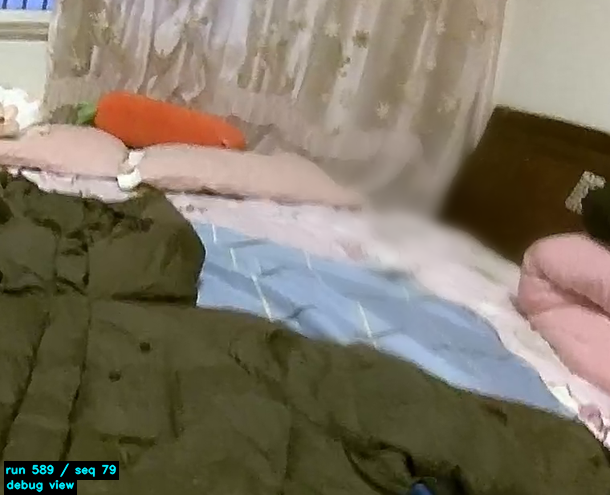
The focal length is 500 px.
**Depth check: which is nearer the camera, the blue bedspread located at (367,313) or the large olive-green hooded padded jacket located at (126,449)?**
the large olive-green hooded padded jacket

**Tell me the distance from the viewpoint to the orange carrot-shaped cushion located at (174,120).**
about 152.7 centimeters

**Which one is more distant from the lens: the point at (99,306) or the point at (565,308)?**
the point at (565,308)

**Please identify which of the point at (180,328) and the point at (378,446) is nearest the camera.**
the point at (378,446)

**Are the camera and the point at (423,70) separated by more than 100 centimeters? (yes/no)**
yes

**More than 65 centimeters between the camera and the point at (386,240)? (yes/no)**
yes

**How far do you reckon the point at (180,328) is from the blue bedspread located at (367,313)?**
about 32.0 centimeters

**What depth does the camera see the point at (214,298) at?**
about 64.0 centimeters

